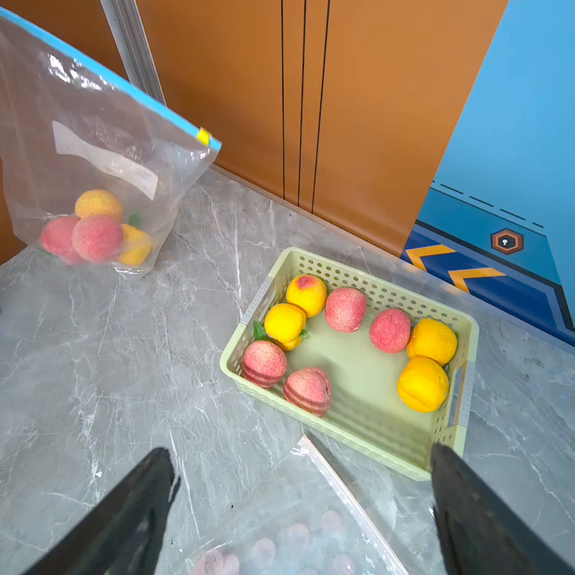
Q: The pale green basket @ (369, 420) — depth, in inches?
A: 17.5
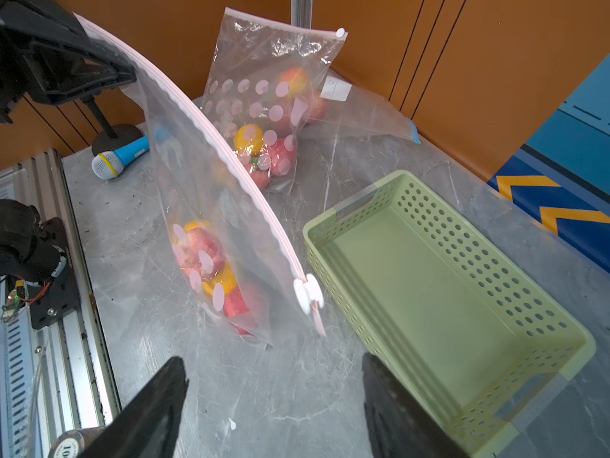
Q: The green perforated basket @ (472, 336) — depth, in inches?
A: 14.4
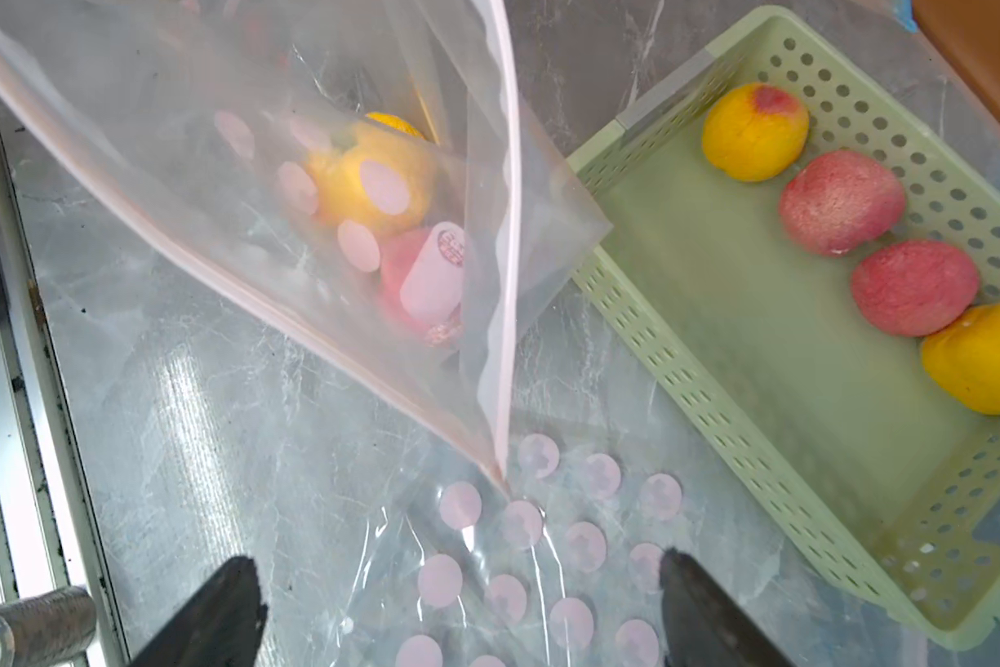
Q: The red peach @ (919, 279) — depth, in inches?
A: 13.3
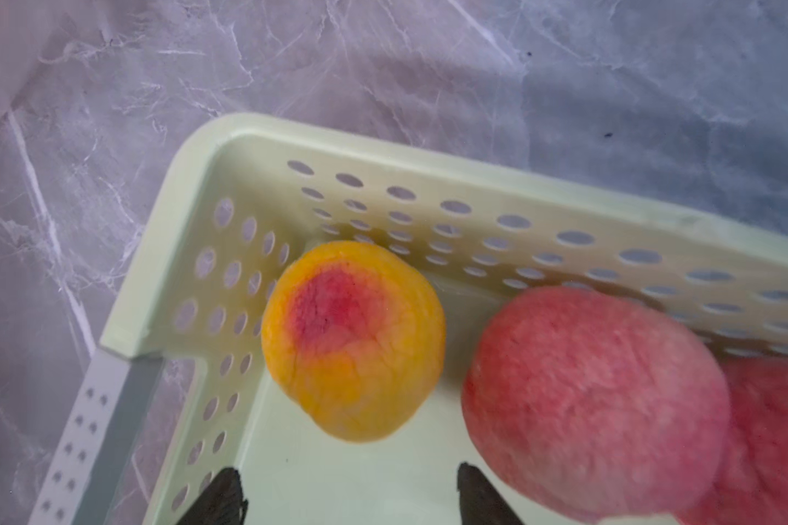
Q: The yellow fruit — depth, in inches?
A: 4.4
